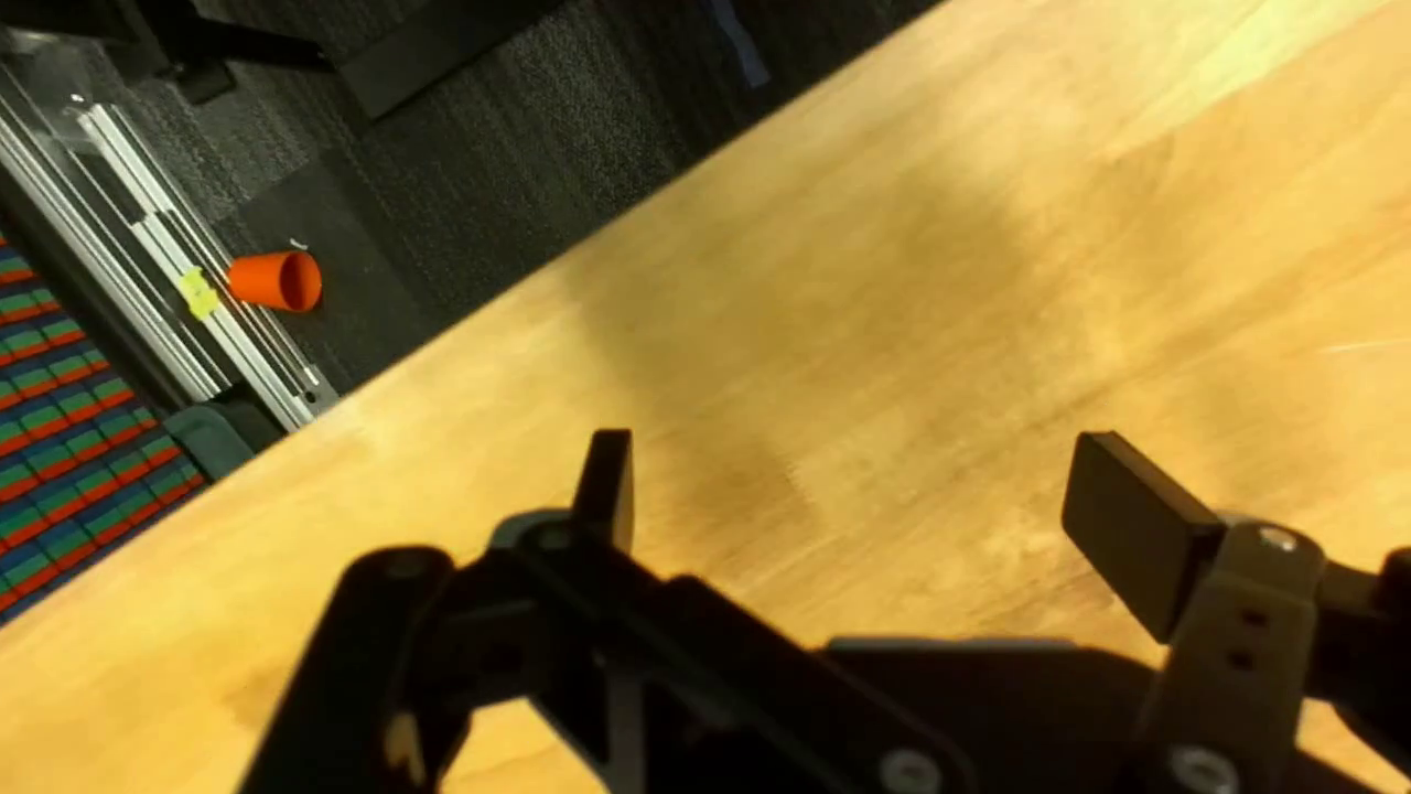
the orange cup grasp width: 0.078 metres
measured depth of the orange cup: 1.121 metres
